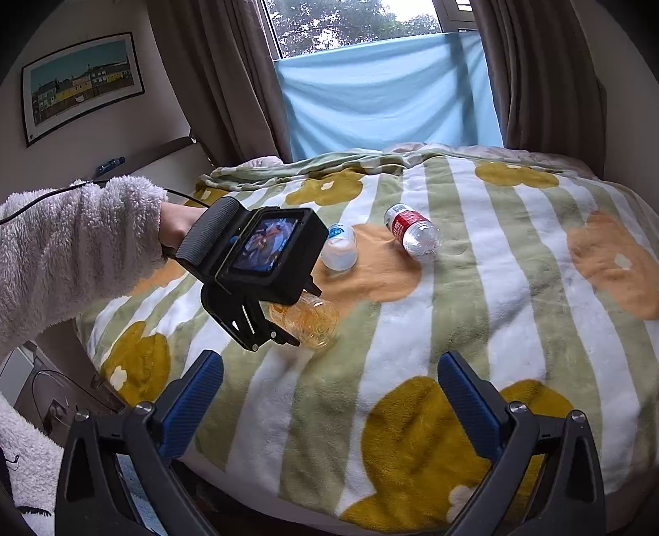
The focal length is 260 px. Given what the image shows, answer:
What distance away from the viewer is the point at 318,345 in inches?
11.69

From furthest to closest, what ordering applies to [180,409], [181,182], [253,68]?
[181,182], [253,68], [180,409]

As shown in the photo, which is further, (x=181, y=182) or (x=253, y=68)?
(x=181, y=182)

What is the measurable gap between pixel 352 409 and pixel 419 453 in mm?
82

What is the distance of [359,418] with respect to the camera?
0.218 m

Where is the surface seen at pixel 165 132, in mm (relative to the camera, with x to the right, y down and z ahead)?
(-907, -764, 1051)

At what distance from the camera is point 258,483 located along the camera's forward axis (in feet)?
0.645

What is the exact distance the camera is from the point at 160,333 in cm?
38.4

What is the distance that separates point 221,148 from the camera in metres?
1.166

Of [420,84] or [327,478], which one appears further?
[420,84]

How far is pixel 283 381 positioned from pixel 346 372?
0.075 metres

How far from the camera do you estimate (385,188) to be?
0.645m

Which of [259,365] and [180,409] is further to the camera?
[259,365]

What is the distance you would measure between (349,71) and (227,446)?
4.536ft

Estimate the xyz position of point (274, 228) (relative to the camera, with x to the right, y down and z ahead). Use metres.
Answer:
(-0.038, -0.027, 0.171)

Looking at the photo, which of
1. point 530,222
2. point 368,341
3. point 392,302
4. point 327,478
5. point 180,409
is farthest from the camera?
point 530,222

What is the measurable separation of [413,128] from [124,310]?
1331 mm

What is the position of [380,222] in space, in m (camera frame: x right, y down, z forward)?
(0.109, -0.097, 0.529)

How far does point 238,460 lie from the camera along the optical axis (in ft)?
0.703

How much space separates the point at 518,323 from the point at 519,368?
0.064m

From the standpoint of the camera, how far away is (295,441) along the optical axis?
0.218 meters

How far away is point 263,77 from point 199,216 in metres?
1.052

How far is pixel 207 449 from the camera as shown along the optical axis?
8.95 inches
